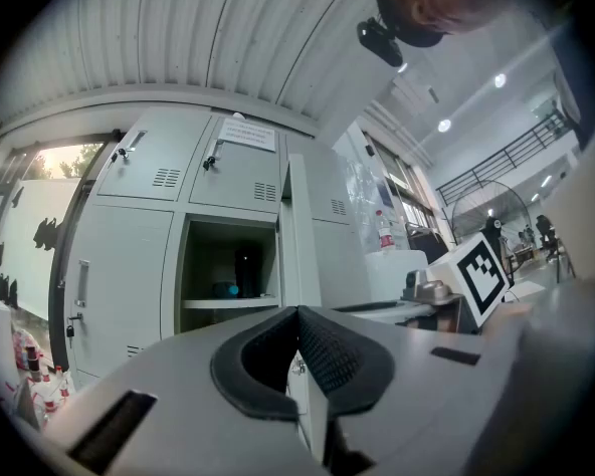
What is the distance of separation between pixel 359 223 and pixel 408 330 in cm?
66.8

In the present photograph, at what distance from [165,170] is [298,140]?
0.542m

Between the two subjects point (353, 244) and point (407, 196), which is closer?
point (353, 244)

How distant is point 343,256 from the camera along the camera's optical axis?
1.626 feet

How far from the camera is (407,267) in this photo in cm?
56.8

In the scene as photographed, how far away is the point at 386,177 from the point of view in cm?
263.9

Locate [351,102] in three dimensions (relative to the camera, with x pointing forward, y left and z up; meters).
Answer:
(1.066, -0.493, 1.237)

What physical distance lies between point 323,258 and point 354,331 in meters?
0.389

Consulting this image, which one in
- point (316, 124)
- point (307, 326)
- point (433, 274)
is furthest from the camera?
point (316, 124)

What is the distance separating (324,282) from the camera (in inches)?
16.80

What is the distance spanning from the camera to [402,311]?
0.341 feet

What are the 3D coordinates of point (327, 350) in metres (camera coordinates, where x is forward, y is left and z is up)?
(0.073, -0.017, -0.064)

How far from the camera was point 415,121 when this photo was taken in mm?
3051

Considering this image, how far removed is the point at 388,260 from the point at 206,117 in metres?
0.887

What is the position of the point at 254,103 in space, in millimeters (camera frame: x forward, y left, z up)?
(1122, 403, 1269)

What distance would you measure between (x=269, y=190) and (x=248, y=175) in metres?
0.083

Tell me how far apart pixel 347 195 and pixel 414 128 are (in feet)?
17.157

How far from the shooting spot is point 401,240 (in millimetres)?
1593

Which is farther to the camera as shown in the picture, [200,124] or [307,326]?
[200,124]

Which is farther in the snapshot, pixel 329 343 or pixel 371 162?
pixel 371 162

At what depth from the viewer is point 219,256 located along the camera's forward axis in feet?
1.964

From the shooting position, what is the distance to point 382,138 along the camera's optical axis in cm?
360.6

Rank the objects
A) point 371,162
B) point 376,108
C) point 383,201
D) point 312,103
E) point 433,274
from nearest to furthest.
1. point 433,274
2. point 312,103
3. point 383,201
4. point 371,162
5. point 376,108
